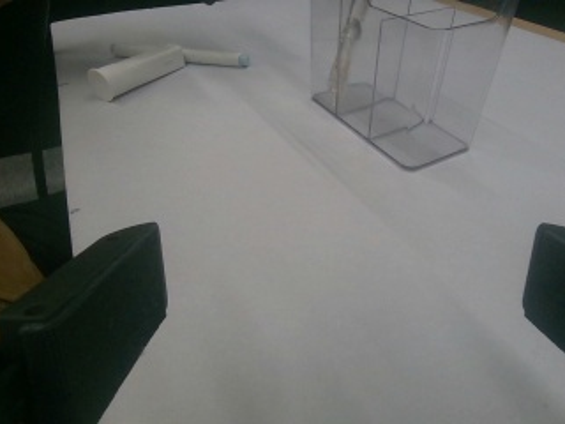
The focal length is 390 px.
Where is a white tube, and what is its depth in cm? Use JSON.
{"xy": [115, 78], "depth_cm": 31.5}
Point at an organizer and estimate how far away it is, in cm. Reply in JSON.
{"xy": [406, 52], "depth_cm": 20.7}
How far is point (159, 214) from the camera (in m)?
0.217
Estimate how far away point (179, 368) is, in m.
0.151
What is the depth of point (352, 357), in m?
0.154
